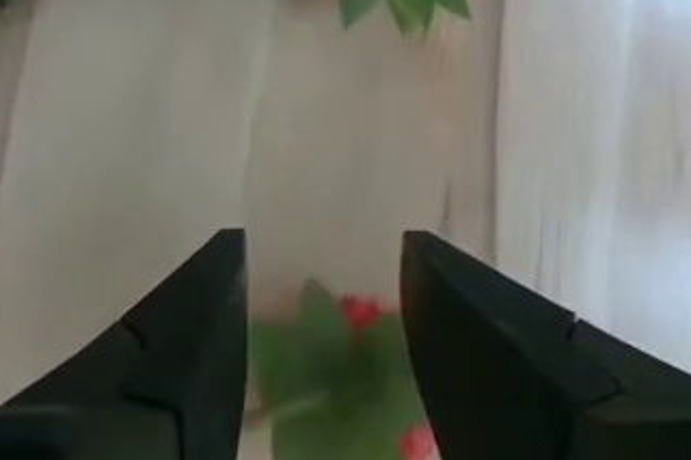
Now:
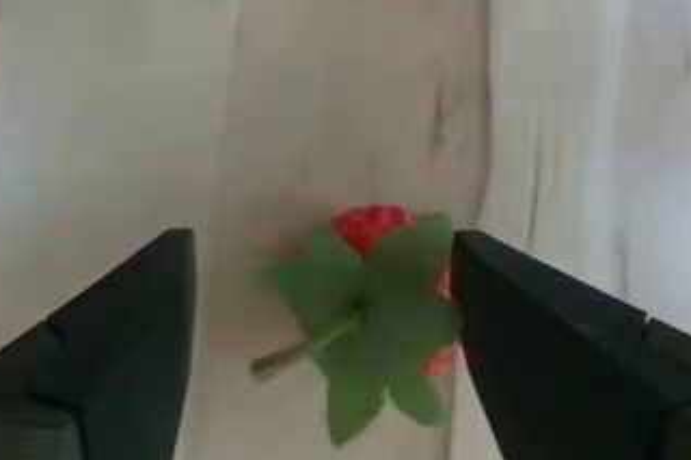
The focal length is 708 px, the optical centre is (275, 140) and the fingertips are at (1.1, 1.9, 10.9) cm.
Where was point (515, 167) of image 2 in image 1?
[517, 266]
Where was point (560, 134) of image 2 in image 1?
[560, 236]
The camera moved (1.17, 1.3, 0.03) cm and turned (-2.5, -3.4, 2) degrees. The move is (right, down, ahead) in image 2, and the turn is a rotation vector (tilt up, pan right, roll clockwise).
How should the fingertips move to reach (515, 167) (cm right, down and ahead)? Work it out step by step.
Match in image 1: (517, 266)
Lens distortion: small
Corrected for the turn = (517, 266) rotated by (2.5, 3.4, -2) degrees = (567, 227)
Shift in y = 227 - 167 = 60 px
Pixels from centre = 227 - 140 = 87 px
Depth = (focal length * move down - pixels from centre * move ahead) / shift = (708 * 1.3 - 87 * 0.03) / 60 = (920.4 - 2.61) / 60 = 917.79 / 60 = 15.3 cm
Right of the camera = (x - centre x) * depth / focal length = (515 - 275) * 15.3 / 708 = 5.2 cm
Down from the camera = (y - centre y) * depth / focal length = (167 - 140) * 15.3 / 708 = 0.6 cm
From the fingertips = (right, down, depth) - fingertips = (5.2, 0.6, 15.3) - (1.1, 1.9, 10.9) = (4.1, -1.3, 4.4) cm
Is that point where the fingertips would close? no
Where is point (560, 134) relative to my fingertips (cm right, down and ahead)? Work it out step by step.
Match in image 1: (560, 236)
Lens distortion: small
Corrected for the turn = (560, 236) rotated by (2.5, 3.4, -2) degrees = (611, 196)
Shift in y = 196 - 134 = 62 px
Pixels from centre = 196 - 140 = 56 px
Depth = (focal length * move down - pixels from centre * move ahead) / shift = (708 * 1.3 - 56 * 0.03) / 62 = (920.4 - 1.68) / 62 = 918.72 / 62 = 14.8 cm
Right of the camera = (x - centre x) * depth / focal length = (560 - 275) * 14.8 / 708 = 6.0 cm
Down from the camera = (y - centre y) * depth / focal length = (134 - 140) * 14.8 / 708 = -0.1 cm
From the fingertips = (right, down, depth) - fingertips = (6.0, -0.1, 14.8) - (1.1, 1.9, 10.9) = (4.9, -2.0, 3.9) cm
Is that point where the fingertips would close? no
